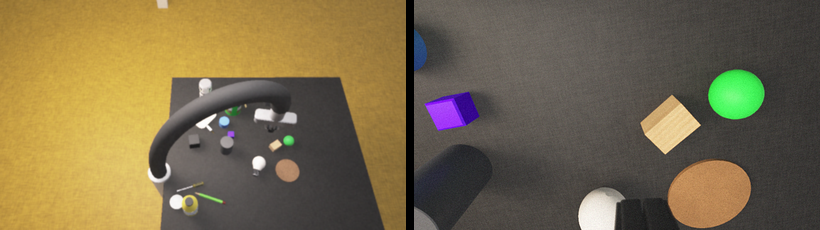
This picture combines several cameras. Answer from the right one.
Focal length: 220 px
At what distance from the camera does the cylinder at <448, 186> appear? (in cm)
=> 17.5 cm
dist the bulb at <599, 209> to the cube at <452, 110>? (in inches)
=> 5.9 in
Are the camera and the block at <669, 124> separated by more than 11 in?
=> No
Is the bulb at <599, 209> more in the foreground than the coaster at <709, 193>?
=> Yes
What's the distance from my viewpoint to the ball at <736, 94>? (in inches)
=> 6.9 in
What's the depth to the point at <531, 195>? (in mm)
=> 247 mm
